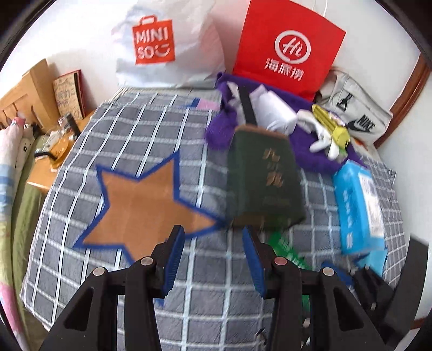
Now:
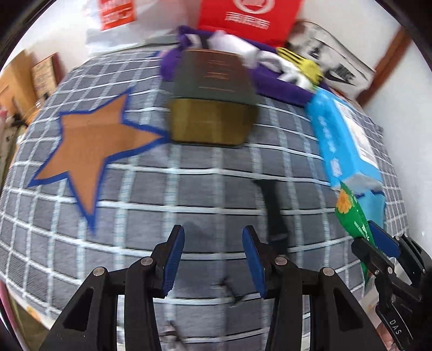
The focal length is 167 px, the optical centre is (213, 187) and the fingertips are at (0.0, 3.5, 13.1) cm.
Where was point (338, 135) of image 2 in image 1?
[356, 212]
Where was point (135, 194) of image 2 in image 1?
[198, 276]
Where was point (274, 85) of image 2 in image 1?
[310, 161]
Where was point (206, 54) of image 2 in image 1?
[259, 137]
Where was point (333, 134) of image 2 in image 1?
[352, 210]
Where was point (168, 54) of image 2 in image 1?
[215, 120]
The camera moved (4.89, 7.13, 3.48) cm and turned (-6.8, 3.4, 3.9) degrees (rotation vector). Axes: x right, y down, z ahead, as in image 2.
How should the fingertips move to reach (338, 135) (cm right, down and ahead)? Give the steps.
Same point in image 1: (356, 212)
Lens distortion: too large to triangulate
Depth by eye ≈ 16.5 cm
Right of the camera ≈ 16.6 cm
Down from the camera ≈ -6.9 cm
Offset = (right, down, depth) - fingertips = (16.6, -6.9, 16.5) - (0.0, 3.5, 13.1) = (16.6, -10.4, 3.4) cm
Between the fingers? no
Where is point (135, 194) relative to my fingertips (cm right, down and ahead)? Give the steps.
Same point in image 1: (198, 276)
Lens distortion: too large to triangulate
Depth by eye ≈ 13.7 cm
Right of the camera ≈ -6.9 cm
Down from the camera ≈ 0.6 cm
Offset = (right, down, depth) - fingertips = (-6.9, 0.6, 13.7) - (0.0, 3.5, 13.1) = (-6.9, -2.9, 0.6) cm
Between the fingers? no
